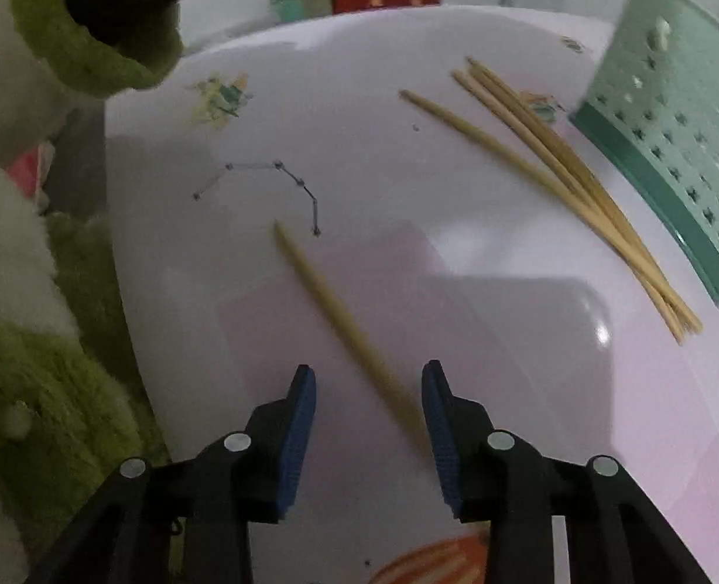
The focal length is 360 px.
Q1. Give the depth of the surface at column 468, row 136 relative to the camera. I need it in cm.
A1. 19.2 cm

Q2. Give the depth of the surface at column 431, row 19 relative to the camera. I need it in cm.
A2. 27.7 cm

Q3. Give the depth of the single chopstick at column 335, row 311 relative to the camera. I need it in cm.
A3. 13.8 cm

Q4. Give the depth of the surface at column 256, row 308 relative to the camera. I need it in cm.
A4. 13.8 cm

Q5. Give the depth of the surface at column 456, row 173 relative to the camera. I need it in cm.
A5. 17.7 cm

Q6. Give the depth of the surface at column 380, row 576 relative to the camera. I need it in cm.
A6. 9.6 cm

